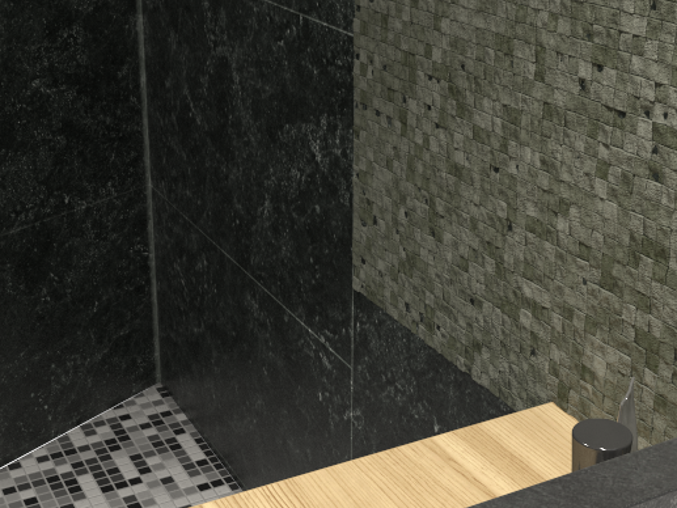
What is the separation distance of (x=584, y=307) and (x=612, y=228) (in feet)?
0.37

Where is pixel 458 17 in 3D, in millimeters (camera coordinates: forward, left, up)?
(1411, -151, 296)

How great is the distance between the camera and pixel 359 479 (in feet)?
4.02

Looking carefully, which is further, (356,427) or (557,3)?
(356,427)

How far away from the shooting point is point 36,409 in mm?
2637

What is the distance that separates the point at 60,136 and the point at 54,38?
8.4 inches

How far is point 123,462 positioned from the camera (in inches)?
103

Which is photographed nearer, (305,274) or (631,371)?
(631,371)

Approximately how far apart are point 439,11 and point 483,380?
1.59ft

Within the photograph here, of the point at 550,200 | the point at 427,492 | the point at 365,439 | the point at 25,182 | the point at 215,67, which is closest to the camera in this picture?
the point at 427,492

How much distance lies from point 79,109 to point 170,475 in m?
0.82

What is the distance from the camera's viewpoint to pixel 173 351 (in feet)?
9.17

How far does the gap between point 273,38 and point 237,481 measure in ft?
3.37

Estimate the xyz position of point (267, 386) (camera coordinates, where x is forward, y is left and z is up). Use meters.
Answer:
(2.25, 0.13, -0.26)

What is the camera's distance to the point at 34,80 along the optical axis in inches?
95.0

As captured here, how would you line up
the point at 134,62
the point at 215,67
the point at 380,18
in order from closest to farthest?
the point at 380,18, the point at 215,67, the point at 134,62

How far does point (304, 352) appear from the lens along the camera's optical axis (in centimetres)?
206

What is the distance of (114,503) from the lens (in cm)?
247

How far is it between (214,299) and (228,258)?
0.15 meters

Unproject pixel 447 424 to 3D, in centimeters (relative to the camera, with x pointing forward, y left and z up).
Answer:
(163, -15, -24)

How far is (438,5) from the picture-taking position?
4.77 feet

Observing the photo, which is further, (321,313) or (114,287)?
(114,287)

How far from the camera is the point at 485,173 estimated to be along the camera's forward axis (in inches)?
56.0
